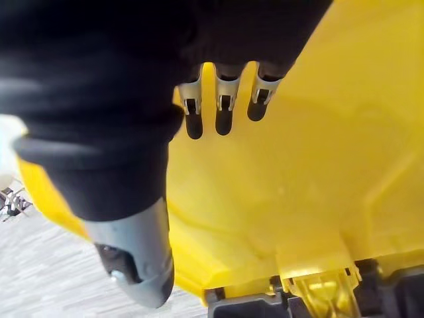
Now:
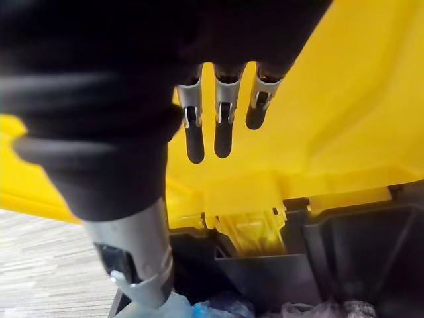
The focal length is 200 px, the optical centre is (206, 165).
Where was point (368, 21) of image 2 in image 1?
[423, 136]
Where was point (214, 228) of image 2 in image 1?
[289, 291]
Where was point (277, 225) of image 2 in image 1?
[350, 286]
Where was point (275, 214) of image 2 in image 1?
[349, 275]
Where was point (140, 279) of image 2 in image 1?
on the gripper
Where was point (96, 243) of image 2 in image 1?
on the gripper
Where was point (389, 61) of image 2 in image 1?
out of view
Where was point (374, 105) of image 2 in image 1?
out of view
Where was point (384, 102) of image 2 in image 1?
out of view
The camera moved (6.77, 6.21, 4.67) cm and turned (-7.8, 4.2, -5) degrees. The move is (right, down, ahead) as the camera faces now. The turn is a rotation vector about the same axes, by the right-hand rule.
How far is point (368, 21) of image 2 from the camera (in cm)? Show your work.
Same point in image 1: (423, 136)
Lens distortion: too large to triangulate
Depth by eye: about 12.8 cm
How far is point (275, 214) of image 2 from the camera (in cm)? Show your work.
Same point in image 1: (349, 275)
Lens distortion: small
Without the rotation = (349, 275) rotated by (7.8, -4.2, 5) degrees = (312, 248)
Parallax in x = 312 - 275 = 37 px
Pixels from centre = 312 - 206 = 106 px
Depth = (focal length * move right - pixels from centre * move ahead) / parallax = (200 * 6.77 - 106 * 4.67) / 37 = (1354 - 495.02) / 37 = 858.98 / 37 = 23.2 cm
